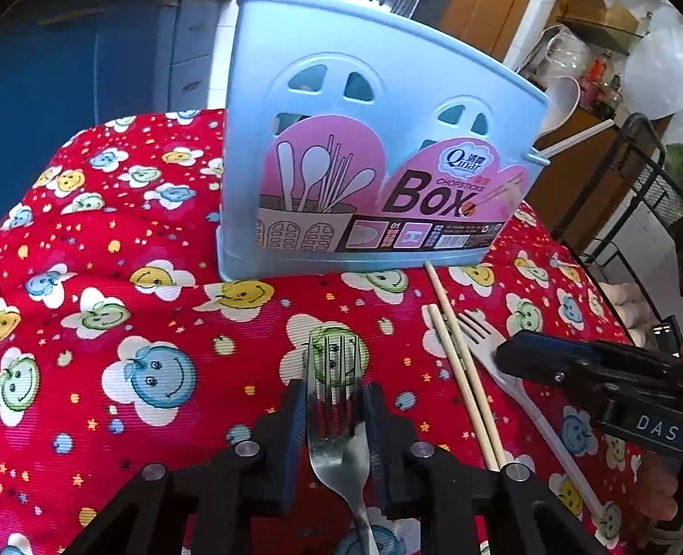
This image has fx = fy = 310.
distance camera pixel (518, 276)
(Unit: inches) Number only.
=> 8.3
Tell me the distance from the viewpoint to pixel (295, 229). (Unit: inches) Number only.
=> 5.6
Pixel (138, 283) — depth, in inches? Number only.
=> 5.7
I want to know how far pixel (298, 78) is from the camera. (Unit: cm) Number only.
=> 9.2
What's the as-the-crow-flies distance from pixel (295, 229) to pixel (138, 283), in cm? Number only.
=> 9.2
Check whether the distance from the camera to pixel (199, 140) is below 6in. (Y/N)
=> N
